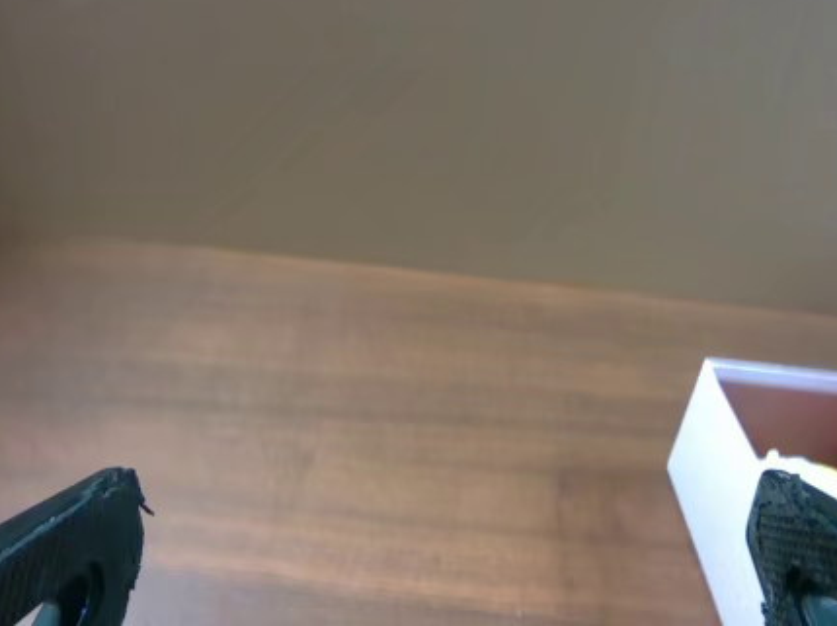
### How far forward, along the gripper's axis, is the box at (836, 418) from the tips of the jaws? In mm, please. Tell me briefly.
Something like 259 millimetres.

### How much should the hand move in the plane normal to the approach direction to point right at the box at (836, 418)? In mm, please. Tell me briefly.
You'd move 253 millimetres right and 193 millimetres down.

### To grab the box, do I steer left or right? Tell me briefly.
Should be right.

